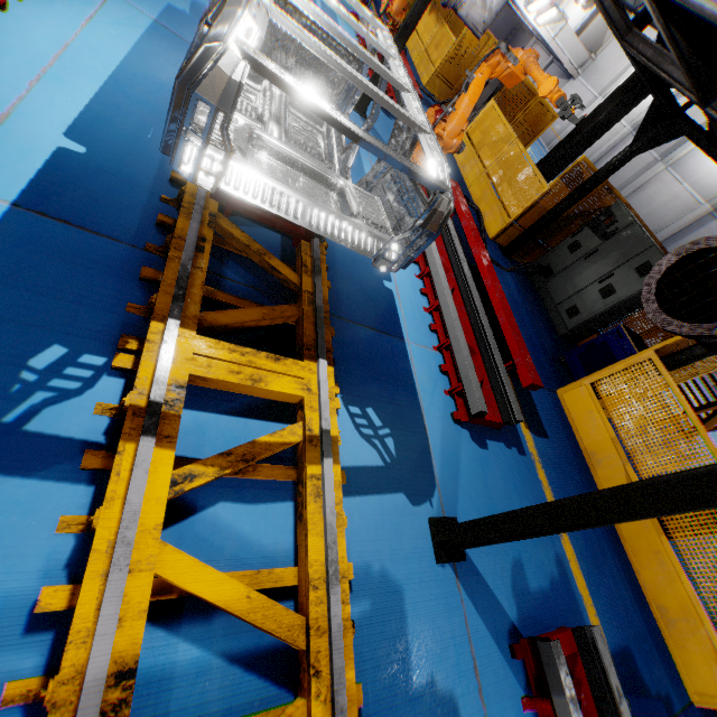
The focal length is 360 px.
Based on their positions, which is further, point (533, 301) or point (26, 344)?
point (533, 301)

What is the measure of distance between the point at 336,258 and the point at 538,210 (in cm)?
586

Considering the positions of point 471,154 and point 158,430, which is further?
point 471,154

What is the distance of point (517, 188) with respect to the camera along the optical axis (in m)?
8.09

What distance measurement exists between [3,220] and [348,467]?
3022 mm

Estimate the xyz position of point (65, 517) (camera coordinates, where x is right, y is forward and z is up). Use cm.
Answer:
(-152, 186, -82)

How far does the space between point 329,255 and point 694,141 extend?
650cm

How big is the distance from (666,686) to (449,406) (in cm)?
392

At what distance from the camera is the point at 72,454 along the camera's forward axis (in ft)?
6.61

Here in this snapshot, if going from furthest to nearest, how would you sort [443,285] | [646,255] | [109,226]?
[646,255] → [443,285] → [109,226]

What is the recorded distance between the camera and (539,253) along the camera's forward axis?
9031 mm

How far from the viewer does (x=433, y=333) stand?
4.86 metres

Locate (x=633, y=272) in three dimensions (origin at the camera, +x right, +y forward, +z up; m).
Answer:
(5.29, 6.89, 1.65)

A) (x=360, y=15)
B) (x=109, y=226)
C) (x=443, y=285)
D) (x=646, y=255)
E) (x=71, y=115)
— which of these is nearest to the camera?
(x=109, y=226)

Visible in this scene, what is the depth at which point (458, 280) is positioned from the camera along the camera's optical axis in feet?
18.0

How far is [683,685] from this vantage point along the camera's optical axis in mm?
4230

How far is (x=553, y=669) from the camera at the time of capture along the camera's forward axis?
2.79m

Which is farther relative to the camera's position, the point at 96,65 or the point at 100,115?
the point at 96,65

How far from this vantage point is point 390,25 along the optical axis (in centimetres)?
925

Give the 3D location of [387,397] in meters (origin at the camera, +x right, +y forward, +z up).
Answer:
(0.30, 3.72, -0.40)

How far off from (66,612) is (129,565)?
1.20 feet

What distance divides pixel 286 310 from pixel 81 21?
3978 mm

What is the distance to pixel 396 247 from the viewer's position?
2.99m
